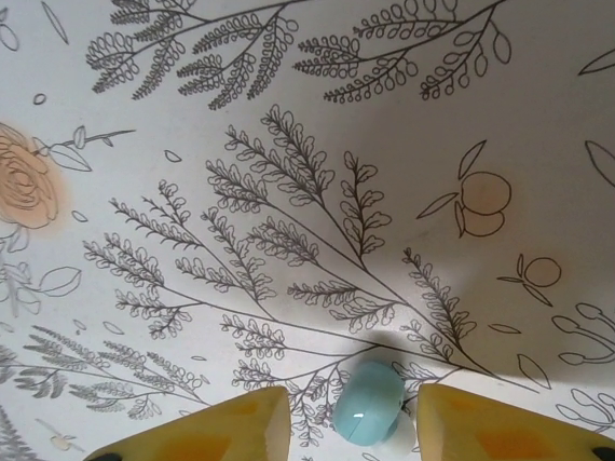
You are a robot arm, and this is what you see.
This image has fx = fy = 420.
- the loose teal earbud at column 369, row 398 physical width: 1.5 centimetres
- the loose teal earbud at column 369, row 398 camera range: 9.9 centimetres
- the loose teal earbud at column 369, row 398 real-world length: 2.2 centimetres
